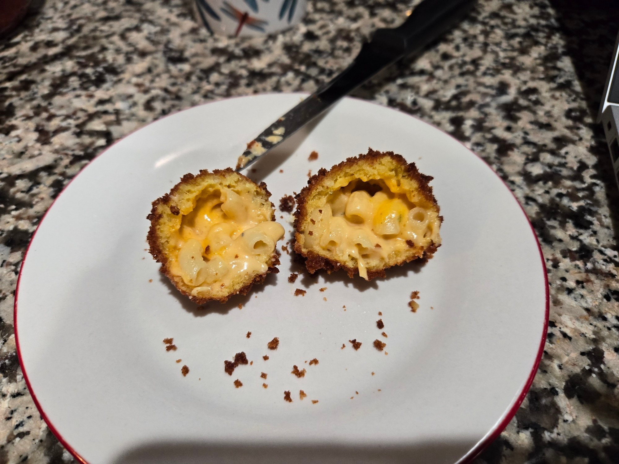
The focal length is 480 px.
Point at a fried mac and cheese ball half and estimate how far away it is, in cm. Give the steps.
Pixel: (367, 216)
Opposite edges: (295, 231), (435, 201)
Size in pixels = sqrt((435 - 295)^2 + (231 - 201)^2) = 143 px
True size: about 5.5 cm
Depth = focal length * true size / size in pixels = 480 * 5.5 / 143 = 18.5 cm
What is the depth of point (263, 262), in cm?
18.2
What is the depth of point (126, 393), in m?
0.160
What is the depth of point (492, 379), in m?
0.156
